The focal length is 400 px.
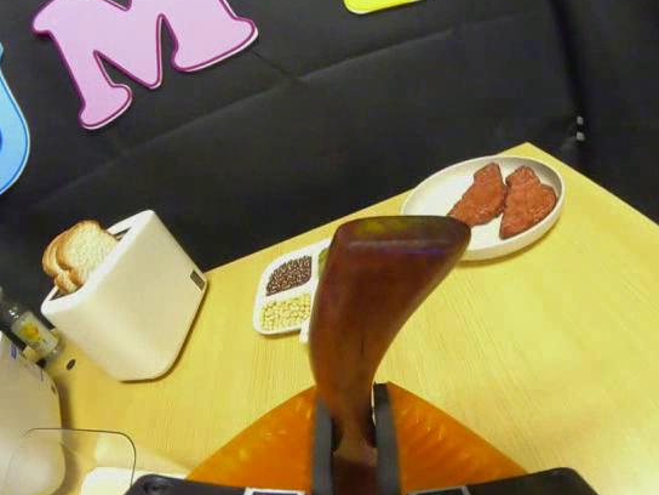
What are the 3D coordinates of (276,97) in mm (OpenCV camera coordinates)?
(-88, -271, 582)

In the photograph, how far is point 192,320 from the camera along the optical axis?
50.3cm

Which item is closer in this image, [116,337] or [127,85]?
[116,337]

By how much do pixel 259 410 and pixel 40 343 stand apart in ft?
1.79

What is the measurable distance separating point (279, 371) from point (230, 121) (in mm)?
448

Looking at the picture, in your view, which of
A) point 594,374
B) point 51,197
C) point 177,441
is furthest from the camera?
point 51,197

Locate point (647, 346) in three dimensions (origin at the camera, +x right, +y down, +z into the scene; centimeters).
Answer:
(22.7, 9.0, 20.3)

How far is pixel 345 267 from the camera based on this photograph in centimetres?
8.9

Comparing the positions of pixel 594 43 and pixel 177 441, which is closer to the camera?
pixel 177 441

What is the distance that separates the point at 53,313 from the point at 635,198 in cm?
97.7

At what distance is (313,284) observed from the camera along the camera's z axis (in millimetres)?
450

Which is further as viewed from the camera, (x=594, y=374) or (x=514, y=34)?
(x=514, y=34)

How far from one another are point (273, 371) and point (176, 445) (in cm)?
14.3

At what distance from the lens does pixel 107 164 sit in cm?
60.6

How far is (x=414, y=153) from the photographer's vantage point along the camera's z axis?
655 millimetres

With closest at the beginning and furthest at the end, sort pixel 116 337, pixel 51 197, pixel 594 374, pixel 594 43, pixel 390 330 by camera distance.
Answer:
pixel 390 330 → pixel 594 374 → pixel 116 337 → pixel 594 43 → pixel 51 197

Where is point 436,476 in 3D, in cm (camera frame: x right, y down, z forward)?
(2.6, 6.8, 8.1)

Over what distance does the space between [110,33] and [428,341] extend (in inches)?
27.34

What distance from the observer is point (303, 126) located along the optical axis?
0.61m

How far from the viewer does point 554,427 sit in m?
0.20

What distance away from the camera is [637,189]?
57.4cm

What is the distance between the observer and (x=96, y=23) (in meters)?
0.47

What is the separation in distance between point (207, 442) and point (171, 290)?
0.785 ft
